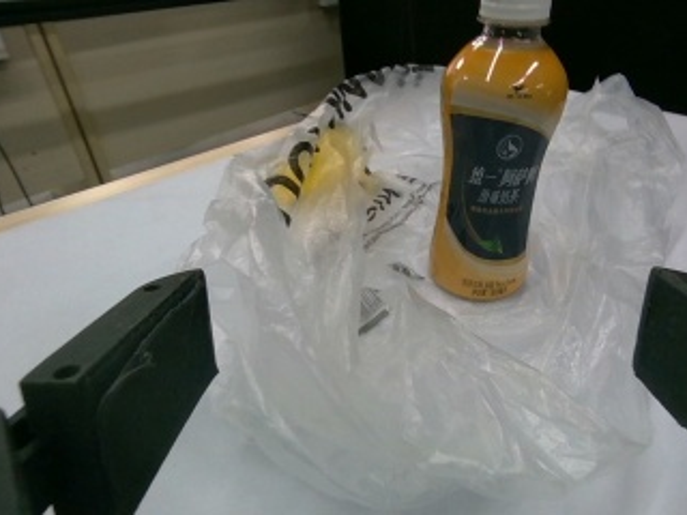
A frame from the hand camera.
Question: Report the depth value at the point at column 117, row 280. Reply in plain English.
Answer: 31.3 cm or so.

Question: Find which of the point at column 48, row 142 and the point at column 162, row 140 lies farther from the camera. Reply in plain English.
Answer: The point at column 162, row 140, by depth.

Question: Distance of the point at column 293, row 86 from the lens? Reply in plain English.
Answer: 187.1 cm or so.

Question: How long would a straight line from the point at column 48, row 142 to the point at column 162, row 140 be? Reply in plain English.
Answer: My estimate is 32.8 cm.

Question: What's the range from the camera to the point at column 1, row 365? Reply in plain English.
Answer: Roughly 25.8 cm from the viewpoint.

Question: I need to know: is the point at column 509, row 97 over 30 cm from the camera?
Answer: No

Question: Kindly provide the distance between the point at column 1, row 365 and the point at column 293, row 86. Reply in plain English.
Answer: I'd say 177.3 cm.

Question: depth of the point at column 138, row 260
Reply in plain English.
Answer: About 32.9 cm from the camera.

